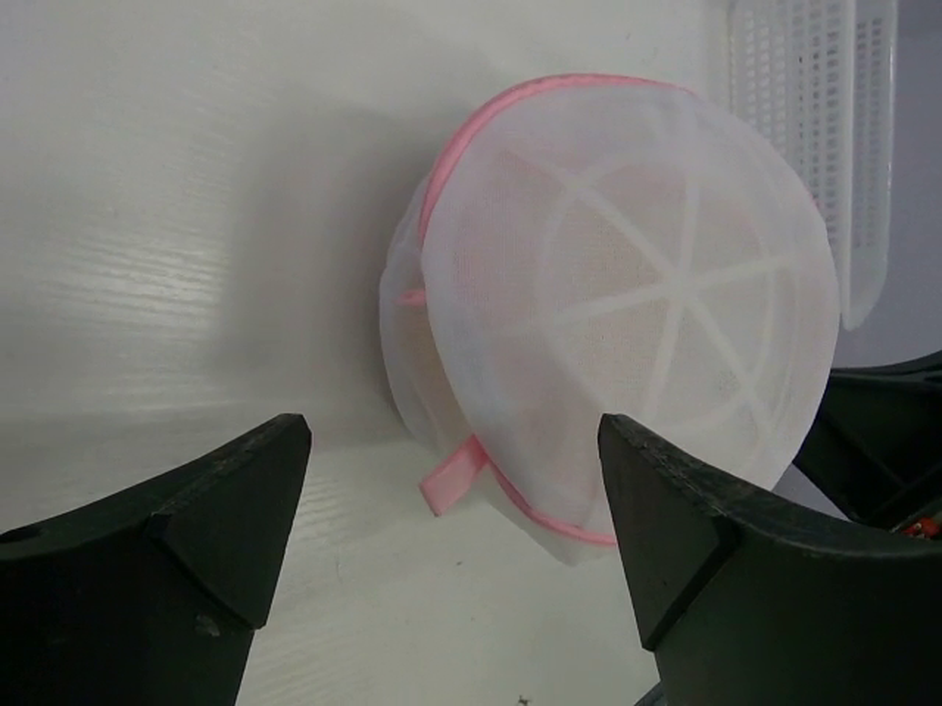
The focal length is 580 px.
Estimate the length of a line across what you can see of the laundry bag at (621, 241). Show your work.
Physical size ≈ 14.7 cm
Edge pixels: (565, 534), (653, 82)
Apparent size = √((653 − 565)² + (534 − 82)²) = 460 px
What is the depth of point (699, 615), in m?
0.087
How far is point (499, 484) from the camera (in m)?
0.168
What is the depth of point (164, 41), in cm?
17.1
